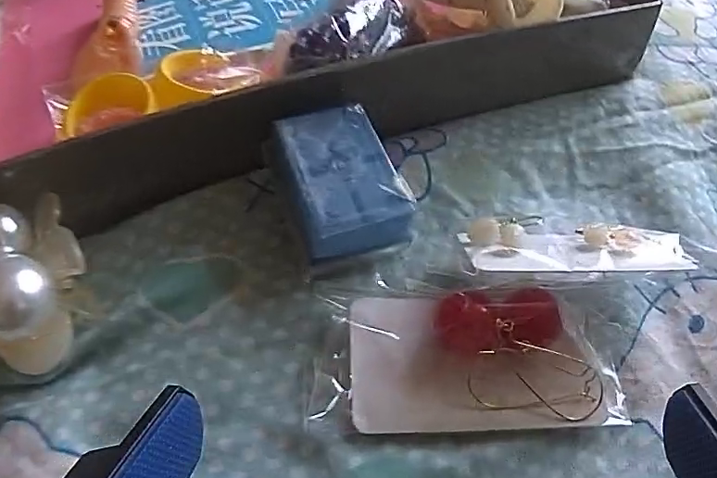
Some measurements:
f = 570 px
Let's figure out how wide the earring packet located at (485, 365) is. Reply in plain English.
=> To grasp the earring packet located at (485, 365), the gripper must open about 3.7 cm.
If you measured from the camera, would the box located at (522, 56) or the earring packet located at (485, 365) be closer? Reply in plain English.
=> Looking at the box located at (522, 56) and the earring packet located at (485, 365), what sits nearer the lens is the earring packet.
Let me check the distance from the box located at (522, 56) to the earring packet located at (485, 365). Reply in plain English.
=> The distance of the box located at (522, 56) from the earring packet located at (485, 365) is about 11.5 cm.
